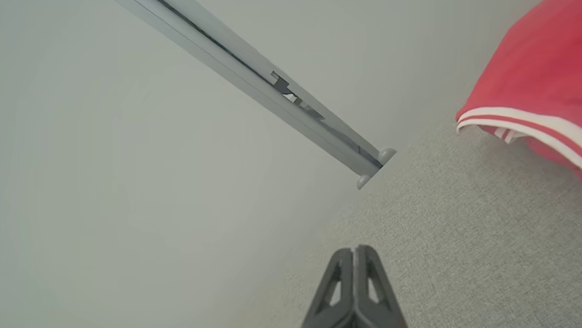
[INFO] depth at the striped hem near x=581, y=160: 15.1 cm
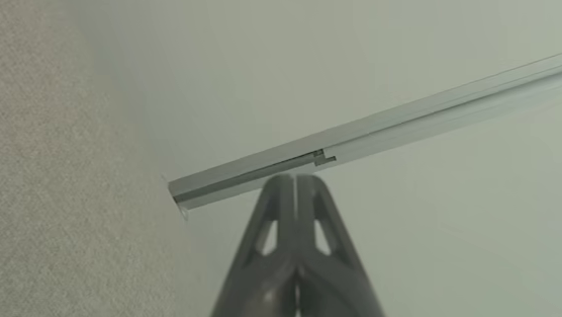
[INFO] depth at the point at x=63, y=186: 27.1 cm
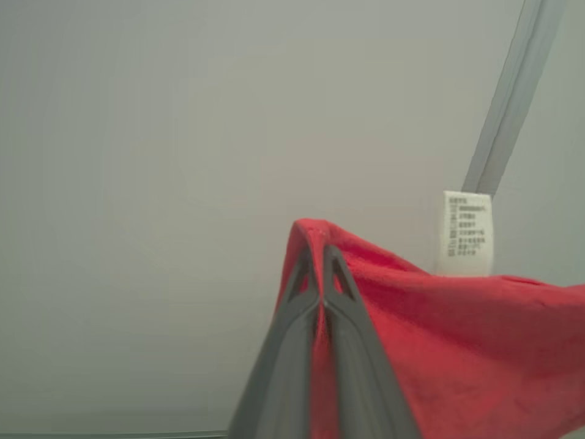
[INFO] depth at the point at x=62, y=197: 40.7 cm
